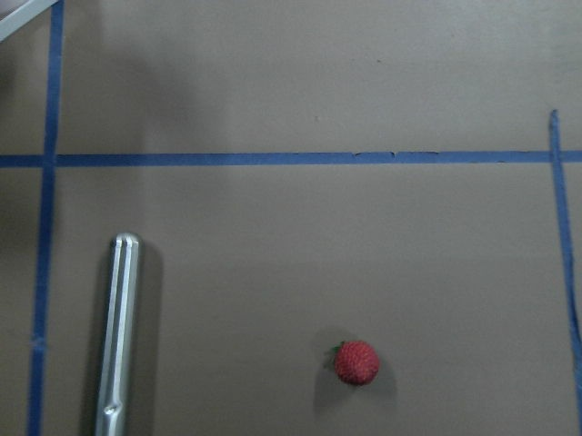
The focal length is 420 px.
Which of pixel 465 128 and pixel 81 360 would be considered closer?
pixel 81 360

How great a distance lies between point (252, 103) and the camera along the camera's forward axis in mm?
332

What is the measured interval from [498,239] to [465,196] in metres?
0.042

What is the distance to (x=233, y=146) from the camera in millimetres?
327

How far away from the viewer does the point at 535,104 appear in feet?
1.129

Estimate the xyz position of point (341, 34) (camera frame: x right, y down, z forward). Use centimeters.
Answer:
(4.1, -15.1, 34.3)

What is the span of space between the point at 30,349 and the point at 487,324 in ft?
1.098

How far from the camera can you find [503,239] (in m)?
0.328

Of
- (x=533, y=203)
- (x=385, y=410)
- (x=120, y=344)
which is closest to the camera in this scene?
(x=120, y=344)

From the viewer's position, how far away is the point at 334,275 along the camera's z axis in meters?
0.318

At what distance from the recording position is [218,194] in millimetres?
322

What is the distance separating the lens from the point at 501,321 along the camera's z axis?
32.0 centimetres

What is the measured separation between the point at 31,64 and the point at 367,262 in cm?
30.2

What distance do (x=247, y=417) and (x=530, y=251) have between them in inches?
9.76

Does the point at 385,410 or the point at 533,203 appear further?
the point at 533,203

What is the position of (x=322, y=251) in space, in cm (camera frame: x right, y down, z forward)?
(2.3, 2.3, 32.0)

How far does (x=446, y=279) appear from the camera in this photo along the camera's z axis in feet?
1.056

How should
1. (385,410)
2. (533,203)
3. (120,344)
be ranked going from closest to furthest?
(120,344), (385,410), (533,203)

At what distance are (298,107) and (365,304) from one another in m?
0.161

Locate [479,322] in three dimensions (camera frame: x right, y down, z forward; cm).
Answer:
(14.2, 7.7, 31.9)

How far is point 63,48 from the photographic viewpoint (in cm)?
33.0

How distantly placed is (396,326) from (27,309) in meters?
0.269
